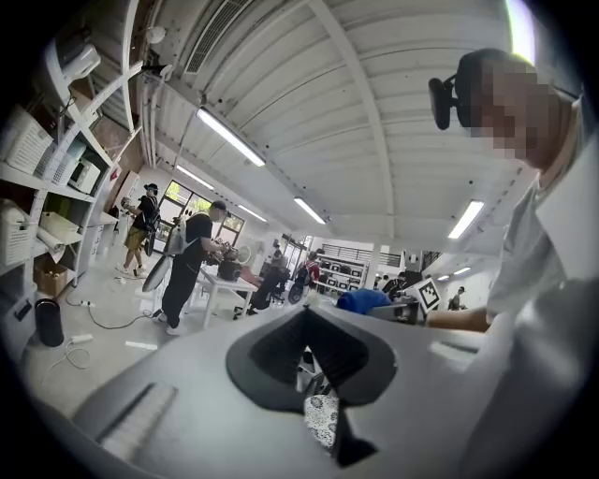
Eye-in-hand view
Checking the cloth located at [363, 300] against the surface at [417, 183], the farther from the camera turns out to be the surface at [417, 183].
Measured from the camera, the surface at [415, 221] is 2.6 m away.
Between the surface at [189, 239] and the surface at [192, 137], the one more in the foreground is the surface at [189, 239].
